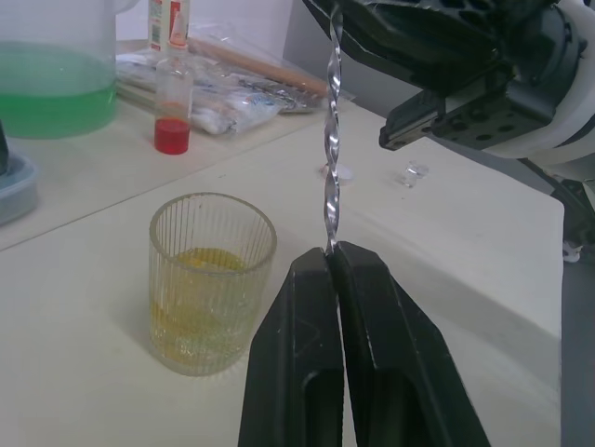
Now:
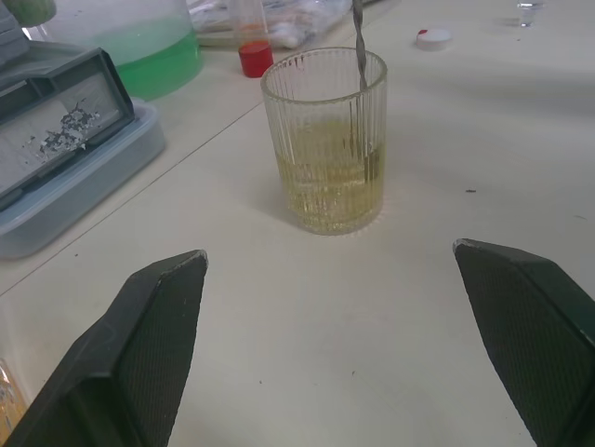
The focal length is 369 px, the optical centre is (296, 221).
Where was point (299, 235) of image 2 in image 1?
[152, 363]
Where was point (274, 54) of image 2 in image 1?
[192, 134]
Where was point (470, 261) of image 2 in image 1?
on the gripper
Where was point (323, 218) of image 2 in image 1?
[179, 360]
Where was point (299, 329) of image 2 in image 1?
out of view
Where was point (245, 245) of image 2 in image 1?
[89, 363]
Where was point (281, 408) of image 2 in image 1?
out of view
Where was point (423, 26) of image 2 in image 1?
hidden
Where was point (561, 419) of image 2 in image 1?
on the gripper
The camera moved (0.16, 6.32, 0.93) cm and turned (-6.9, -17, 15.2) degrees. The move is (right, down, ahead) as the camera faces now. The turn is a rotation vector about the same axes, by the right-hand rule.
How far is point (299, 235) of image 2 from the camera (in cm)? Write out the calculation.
In image 1: (152, 363)
Lens distortion: small
With the camera's turn undone = (152, 363) rotated by (6.9, 17, -15.2) degrees = (302, 324)
Parallax in y = 324 - 235 = 89 px
Pixels from centre = 324 - 221 = 103 px
Depth = (focal length * move down - pixels from centre * move ahead) / parallax = (369 * 6.32 - 103 * 0.93) / 89 = (2332.08 - 95.79) / 89 = 2236.29 / 89 = 25.1 cm
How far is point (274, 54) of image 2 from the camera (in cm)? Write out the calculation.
In image 1: (192, 134)
Lens distortion: small
With the camera's turn undone = (192, 134) rotated by (6.9, 17, -15.2) degrees = (277, 107)
Parallax in y = 107 - 54 = 53 px
Pixels from centre = 107 - 221 = -114 px
Depth = (focal length * move down - pixels from centre * move ahead) / parallax = (369 * 6.32 - (-114) * 0.93) / 53 = (2332.08 - (-106.02)) / 53 = 2438.1 / 53 = 46.0 cm
